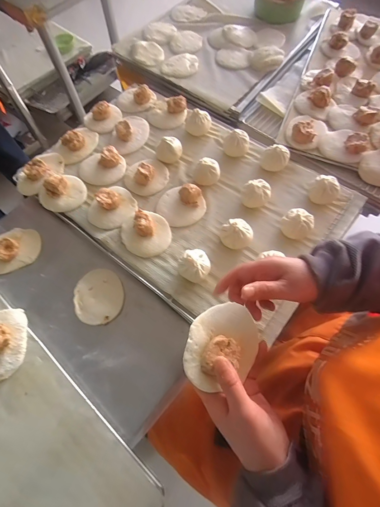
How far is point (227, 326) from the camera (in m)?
0.31
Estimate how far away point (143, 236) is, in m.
0.49
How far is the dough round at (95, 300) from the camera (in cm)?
50.8
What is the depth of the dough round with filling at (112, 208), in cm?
53.7
